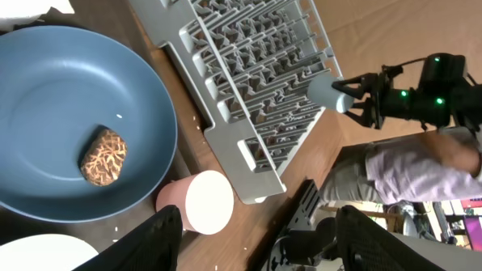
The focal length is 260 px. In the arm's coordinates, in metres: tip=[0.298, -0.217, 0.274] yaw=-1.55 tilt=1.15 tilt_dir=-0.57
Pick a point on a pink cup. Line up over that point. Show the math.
Pink cup: pixel (200, 193)
Where the gripper would land: (37, 226)
Error right in the image: about 0.127 m
Error up in the image: about 0.041 m
Image right, in the arm's axes = (cos(yaw), sin(yaw)) = (cos(-1.55), sin(-1.55)) = (0.021, -1.000)
Image up, in the arm's axes = (-sin(yaw), cos(yaw)) = (1.000, 0.021)
Move = error right * image right + error up * image up = 0.127 * (0.021, -1.000) + 0.041 * (1.000, 0.021) = (0.044, -0.126) m
Target = tip + move = (0.298, -0.217) + (0.044, -0.126) = (0.342, -0.343) m
Length of the move = sqrt(0.044^2 + (-0.126)^2) = 0.133 m
Lined up to begin with (within 0.02 m)? 0.133 >= 0.02, so no
